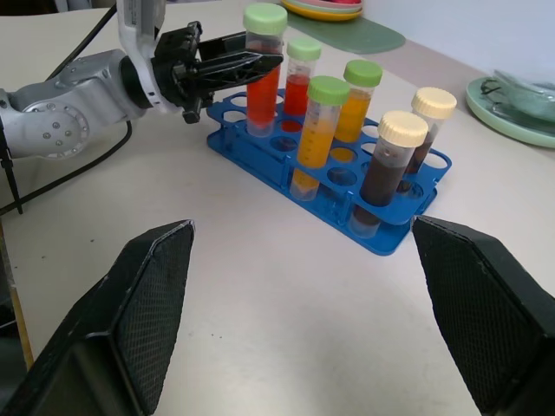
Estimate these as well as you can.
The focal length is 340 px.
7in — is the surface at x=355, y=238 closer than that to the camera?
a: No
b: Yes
a
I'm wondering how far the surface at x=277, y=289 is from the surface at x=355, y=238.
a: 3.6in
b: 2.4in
a
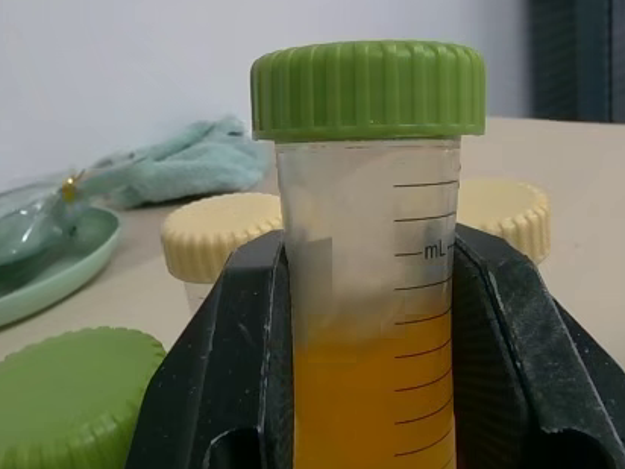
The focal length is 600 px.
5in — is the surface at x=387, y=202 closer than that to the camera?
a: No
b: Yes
b
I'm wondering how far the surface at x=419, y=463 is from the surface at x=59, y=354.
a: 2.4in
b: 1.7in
a
